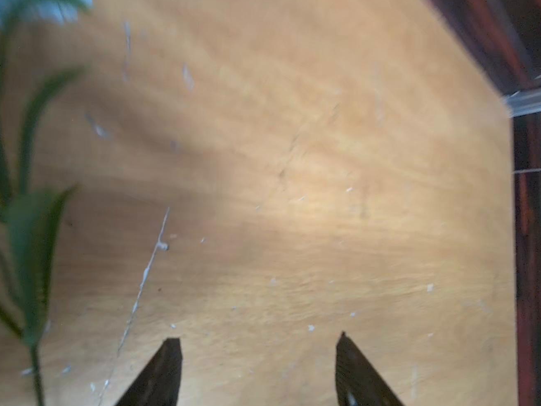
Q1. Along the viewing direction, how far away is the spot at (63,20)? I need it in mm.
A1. Approximately 102 millimeters.

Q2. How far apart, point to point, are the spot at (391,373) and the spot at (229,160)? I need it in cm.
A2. About 23.3 centimeters, straight-line.

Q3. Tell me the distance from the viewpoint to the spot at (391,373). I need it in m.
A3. It's about 0.257 meters away.

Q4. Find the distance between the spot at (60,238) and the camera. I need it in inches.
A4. Somewhere near 4.0 inches.

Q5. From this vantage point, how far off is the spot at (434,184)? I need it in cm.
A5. Roughly 33.2 centimeters.

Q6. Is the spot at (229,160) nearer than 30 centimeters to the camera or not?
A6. yep

